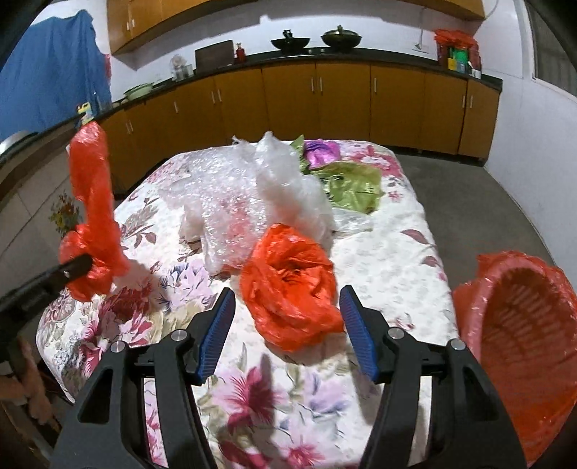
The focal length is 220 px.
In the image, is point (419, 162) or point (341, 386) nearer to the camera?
point (341, 386)

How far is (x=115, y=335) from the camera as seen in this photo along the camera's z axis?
0.532 feet

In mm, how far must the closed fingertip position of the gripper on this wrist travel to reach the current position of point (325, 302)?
32

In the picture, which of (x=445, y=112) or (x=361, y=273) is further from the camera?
(x=445, y=112)

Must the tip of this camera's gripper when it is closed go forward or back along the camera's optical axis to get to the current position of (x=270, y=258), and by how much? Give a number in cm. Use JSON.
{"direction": "forward", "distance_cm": 4.5}

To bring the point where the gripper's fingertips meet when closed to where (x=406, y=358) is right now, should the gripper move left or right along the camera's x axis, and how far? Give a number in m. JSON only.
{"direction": "right", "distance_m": 0.039}

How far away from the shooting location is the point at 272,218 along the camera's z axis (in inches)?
7.83

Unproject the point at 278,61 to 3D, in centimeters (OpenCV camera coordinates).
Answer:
(-6.1, -118.5, 118.3)

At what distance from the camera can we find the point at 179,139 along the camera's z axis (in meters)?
1.69

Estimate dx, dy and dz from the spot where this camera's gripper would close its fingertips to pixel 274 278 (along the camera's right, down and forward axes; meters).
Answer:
(-0.010, -0.008, 0.014)

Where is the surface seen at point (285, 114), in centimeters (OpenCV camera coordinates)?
(-2.0, -87.4, 145.9)

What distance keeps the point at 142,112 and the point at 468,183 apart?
271.1 cm

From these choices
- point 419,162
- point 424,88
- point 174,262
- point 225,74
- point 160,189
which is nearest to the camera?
point 174,262

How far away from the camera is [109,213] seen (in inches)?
5.79

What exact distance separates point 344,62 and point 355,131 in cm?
52.6

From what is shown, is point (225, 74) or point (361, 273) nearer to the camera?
point (361, 273)

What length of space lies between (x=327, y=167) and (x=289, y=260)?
16.9cm

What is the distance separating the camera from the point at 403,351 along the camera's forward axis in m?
0.06

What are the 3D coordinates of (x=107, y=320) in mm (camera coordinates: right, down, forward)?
(-204, 98, 175)

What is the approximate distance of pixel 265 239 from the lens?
0.621 feet

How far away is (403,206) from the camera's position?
0.866 ft

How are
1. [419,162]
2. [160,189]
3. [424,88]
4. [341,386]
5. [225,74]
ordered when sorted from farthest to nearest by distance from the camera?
[419,162] > [225,74] > [424,88] > [160,189] > [341,386]

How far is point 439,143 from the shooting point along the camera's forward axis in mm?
1348

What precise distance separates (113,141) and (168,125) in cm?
54.2

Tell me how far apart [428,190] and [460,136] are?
0.74 meters

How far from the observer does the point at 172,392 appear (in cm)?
4.6

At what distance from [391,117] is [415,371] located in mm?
1707
